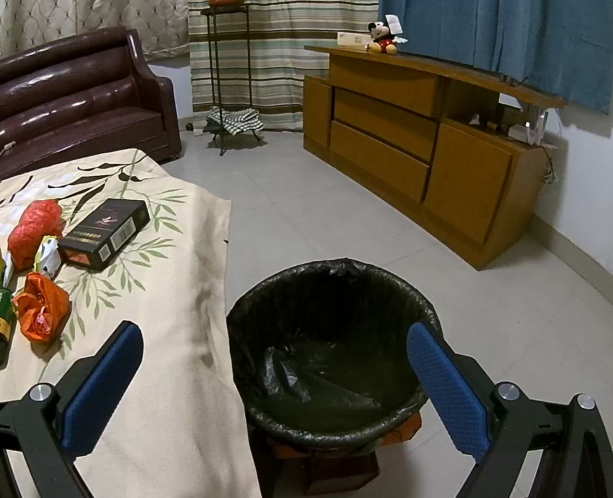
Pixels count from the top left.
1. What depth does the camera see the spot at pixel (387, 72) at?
The spot at pixel (387, 72) has a depth from the camera of 1.15 meters.
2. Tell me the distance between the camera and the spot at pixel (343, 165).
The spot at pixel (343, 165) is at a depth of 1.72 meters.
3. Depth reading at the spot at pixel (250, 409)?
The scene depth at the spot at pixel (250, 409) is 0.27 meters.
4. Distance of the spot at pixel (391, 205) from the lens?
The spot at pixel (391, 205) is at a depth of 1.50 meters.
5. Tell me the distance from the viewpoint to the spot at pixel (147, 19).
In this image, the depth of the spot at pixel (147, 19) is roughly 1.72 meters.
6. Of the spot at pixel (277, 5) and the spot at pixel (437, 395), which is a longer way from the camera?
Between the spot at pixel (277, 5) and the spot at pixel (437, 395), the object deeper in the scene is the spot at pixel (277, 5).
